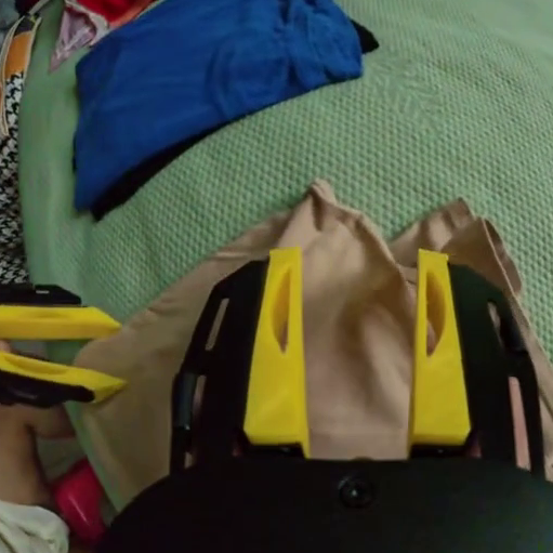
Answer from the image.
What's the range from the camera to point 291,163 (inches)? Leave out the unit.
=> 9.7
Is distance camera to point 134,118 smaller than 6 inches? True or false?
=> false
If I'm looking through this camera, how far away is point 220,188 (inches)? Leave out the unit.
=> 10.3
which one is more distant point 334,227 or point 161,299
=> point 161,299
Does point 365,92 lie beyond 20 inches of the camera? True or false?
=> false
